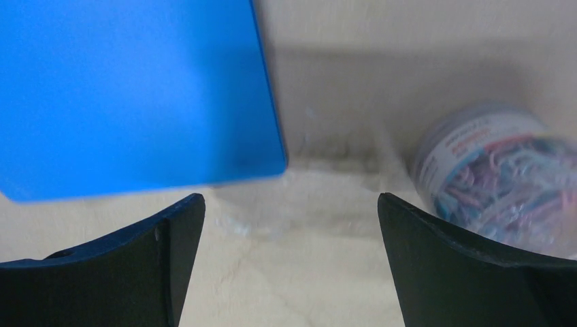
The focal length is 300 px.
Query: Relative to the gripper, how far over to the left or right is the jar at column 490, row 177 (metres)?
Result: 0.072 metres right.
